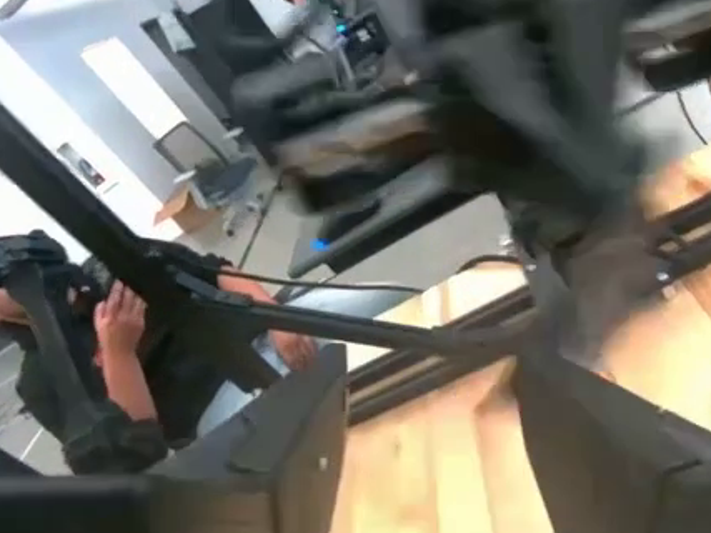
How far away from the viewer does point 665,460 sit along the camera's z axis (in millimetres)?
59

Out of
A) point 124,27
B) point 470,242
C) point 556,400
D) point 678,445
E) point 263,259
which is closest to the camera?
point 678,445

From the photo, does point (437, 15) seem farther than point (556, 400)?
Yes

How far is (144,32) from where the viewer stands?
4.894 m

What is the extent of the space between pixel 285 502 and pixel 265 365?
541 millimetres

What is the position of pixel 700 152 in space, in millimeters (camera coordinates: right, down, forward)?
(399, -132, 601)

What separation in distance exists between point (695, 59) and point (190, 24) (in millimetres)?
5326

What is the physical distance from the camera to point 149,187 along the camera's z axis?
4975mm

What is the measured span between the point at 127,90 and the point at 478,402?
5109 mm

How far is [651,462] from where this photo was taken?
0.199ft

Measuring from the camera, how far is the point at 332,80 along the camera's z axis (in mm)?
188

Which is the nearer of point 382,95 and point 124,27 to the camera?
point 382,95

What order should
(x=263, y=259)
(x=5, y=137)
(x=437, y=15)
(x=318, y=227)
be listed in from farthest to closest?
(x=263, y=259), (x=318, y=227), (x=5, y=137), (x=437, y=15)

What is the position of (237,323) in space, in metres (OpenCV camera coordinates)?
(-0.118, 0.058, 0.549)

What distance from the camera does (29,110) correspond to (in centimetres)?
455.3

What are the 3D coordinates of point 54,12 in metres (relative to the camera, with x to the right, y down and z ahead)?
(-2.496, -2.111, 4.625)

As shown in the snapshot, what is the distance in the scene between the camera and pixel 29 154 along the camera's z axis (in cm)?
46.4

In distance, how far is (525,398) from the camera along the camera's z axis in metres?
0.098

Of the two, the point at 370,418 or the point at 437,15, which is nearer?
the point at 437,15

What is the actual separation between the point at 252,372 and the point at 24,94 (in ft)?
16.298

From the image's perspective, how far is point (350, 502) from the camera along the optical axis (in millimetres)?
540

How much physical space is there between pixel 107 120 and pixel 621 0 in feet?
17.377

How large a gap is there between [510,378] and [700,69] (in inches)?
14.65
